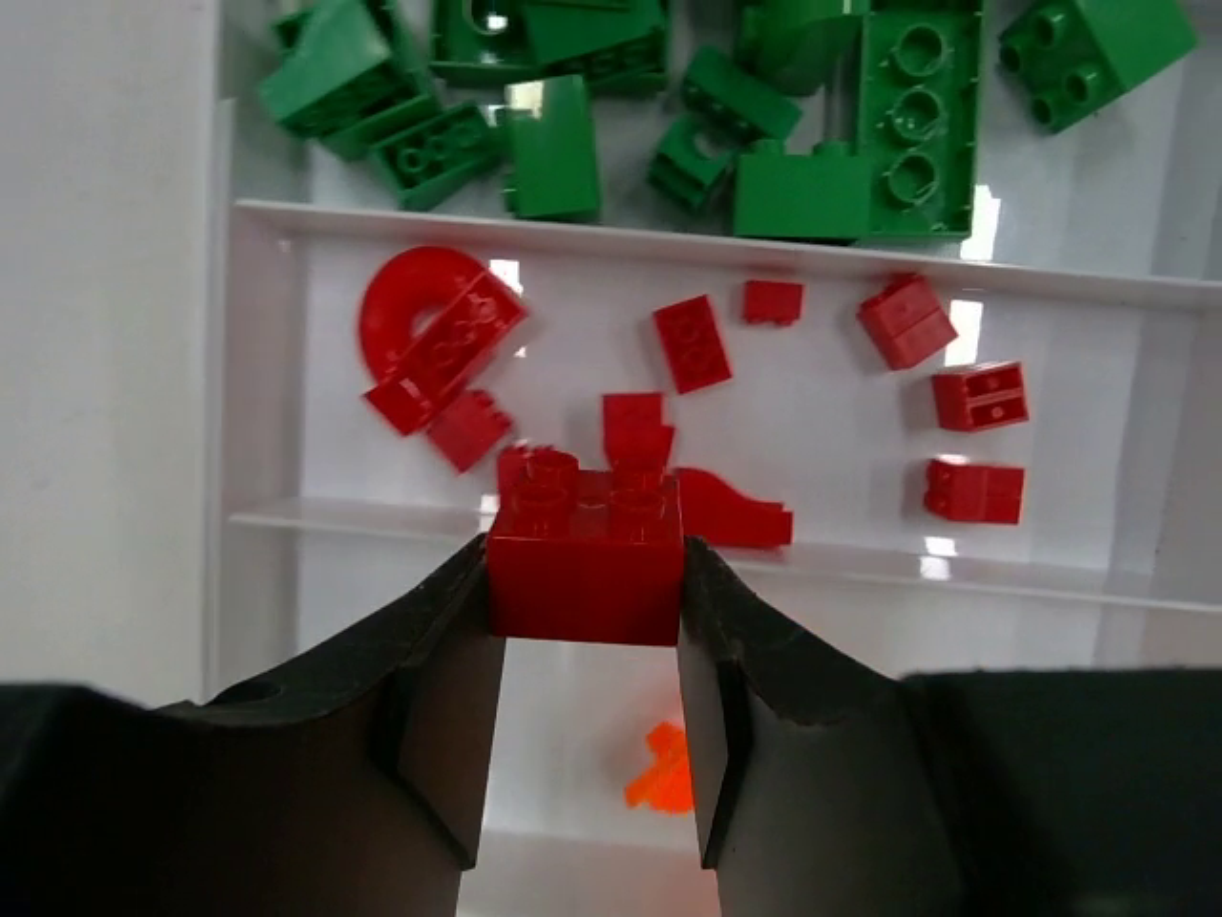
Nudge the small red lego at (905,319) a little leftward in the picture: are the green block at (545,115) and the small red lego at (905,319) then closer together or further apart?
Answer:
closer together
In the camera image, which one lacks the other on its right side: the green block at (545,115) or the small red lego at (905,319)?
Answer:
the small red lego
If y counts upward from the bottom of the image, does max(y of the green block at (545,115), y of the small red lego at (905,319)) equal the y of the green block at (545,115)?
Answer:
yes
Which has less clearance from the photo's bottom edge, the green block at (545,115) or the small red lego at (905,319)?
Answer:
the small red lego
